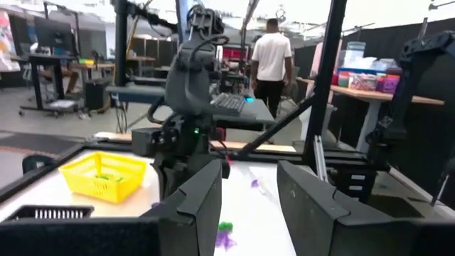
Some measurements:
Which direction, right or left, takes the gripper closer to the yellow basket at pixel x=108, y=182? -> left
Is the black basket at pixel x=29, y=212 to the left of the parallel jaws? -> yes
